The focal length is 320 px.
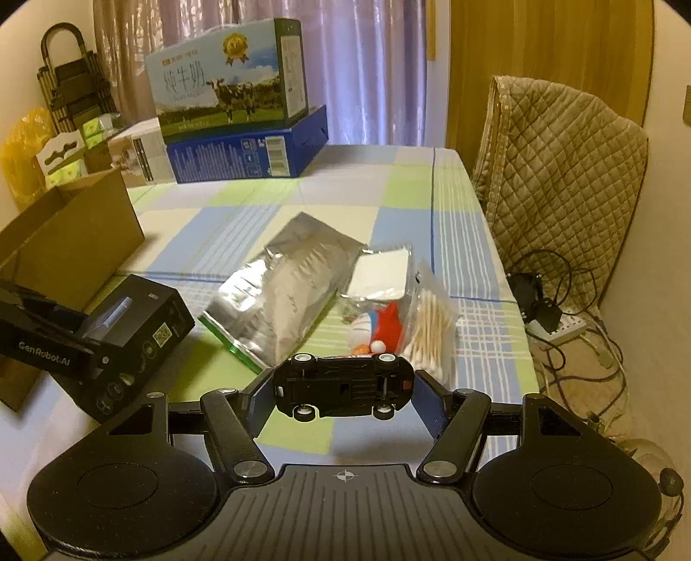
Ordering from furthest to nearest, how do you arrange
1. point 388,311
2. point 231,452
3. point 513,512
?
point 388,311, point 231,452, point 513,512

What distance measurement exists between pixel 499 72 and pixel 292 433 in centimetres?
70.0

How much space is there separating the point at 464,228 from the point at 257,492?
41.0 centimetres

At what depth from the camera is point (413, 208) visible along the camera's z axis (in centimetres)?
44.0

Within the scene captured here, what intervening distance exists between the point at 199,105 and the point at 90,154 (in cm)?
90.8

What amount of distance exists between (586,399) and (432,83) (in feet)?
3.291

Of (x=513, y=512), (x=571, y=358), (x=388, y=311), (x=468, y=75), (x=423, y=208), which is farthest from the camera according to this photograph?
(x=571, y=358)

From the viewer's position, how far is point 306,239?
1.037 ft

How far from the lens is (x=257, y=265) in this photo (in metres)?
0.282

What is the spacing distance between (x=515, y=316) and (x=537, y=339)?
42.7 cm

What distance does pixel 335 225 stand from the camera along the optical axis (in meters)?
0.418

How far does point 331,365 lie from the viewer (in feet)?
0.428

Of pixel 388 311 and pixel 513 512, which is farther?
pixel 388 311

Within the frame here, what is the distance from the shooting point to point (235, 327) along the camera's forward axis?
0.264m

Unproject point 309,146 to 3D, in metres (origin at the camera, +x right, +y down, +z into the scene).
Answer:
(-0.069, -0.290, 0.569)

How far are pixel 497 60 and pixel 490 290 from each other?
0.507 metres

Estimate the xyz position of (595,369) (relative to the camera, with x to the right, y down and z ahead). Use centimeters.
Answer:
(57.0, 16.3, 56.0)

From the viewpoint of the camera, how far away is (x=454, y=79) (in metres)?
0.514

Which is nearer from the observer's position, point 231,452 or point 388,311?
point 231,452

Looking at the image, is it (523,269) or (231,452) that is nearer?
(231,452)

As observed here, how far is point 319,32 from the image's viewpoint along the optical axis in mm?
1094

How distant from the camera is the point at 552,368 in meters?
0.578

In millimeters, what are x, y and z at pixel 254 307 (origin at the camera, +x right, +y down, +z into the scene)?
(-78, 8, 269)
